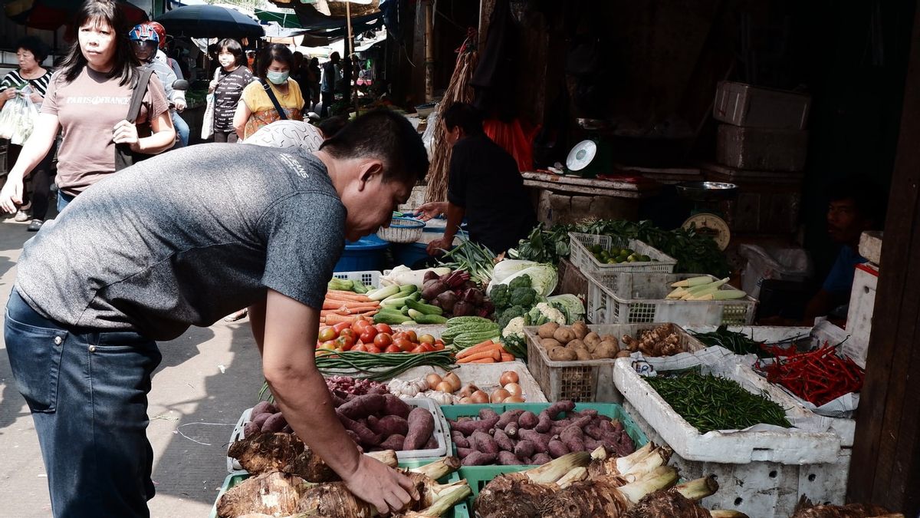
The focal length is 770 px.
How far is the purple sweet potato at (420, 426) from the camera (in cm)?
327.7
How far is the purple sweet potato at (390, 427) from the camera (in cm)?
326.2
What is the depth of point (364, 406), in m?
3.277
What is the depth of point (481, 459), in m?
3.279
